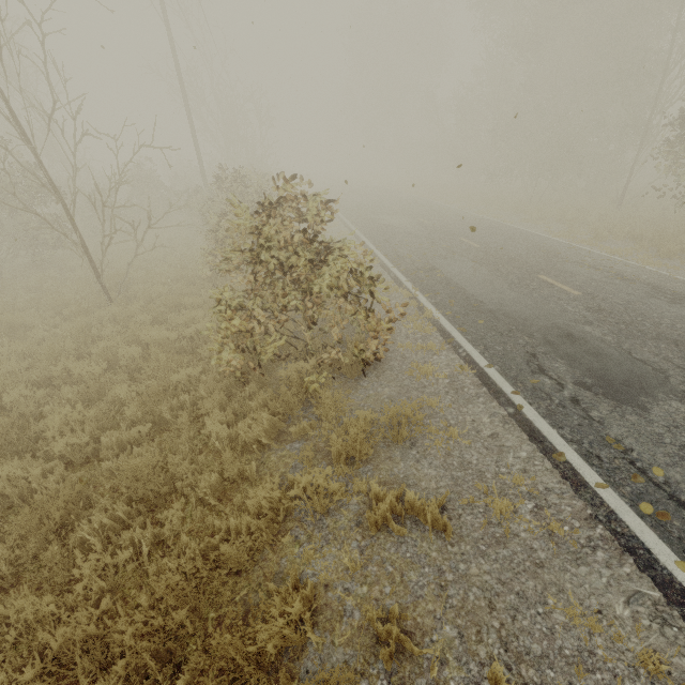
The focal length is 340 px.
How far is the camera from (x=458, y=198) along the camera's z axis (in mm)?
24500

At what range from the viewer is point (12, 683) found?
2.60m

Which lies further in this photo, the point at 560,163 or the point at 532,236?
the point at 560,163

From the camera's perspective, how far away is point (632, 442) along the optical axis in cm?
441

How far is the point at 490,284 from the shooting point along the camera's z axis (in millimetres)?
9422

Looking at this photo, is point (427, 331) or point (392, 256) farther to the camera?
point (392, 256)

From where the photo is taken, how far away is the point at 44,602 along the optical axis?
2996 millimetres

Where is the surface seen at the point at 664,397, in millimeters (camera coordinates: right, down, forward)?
(4750, 814, 5059)

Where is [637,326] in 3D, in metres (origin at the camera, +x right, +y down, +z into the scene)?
(5.93, -0.31, 6.89)

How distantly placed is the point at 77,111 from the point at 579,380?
40.3 feet

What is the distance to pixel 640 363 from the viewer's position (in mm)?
5816

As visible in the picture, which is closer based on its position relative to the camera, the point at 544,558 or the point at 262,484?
the point at 544,558

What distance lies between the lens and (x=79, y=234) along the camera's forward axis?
27.7 ft

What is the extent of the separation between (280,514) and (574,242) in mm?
15218

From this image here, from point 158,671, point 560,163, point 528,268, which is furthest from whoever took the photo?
point 560,163

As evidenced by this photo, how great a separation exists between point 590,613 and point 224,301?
5.51 meters

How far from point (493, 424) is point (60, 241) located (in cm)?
1762

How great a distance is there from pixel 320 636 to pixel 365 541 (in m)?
0.93

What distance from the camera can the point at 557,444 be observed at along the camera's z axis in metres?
4.52

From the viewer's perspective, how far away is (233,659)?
9.82 feet

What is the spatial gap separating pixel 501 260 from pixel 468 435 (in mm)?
8115

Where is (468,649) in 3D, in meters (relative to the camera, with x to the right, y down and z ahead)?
(1.05, 2.56, 2.86)

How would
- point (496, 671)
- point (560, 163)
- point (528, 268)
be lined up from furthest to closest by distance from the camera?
point (560, 163)
point (528, 268)
point (496, 671)
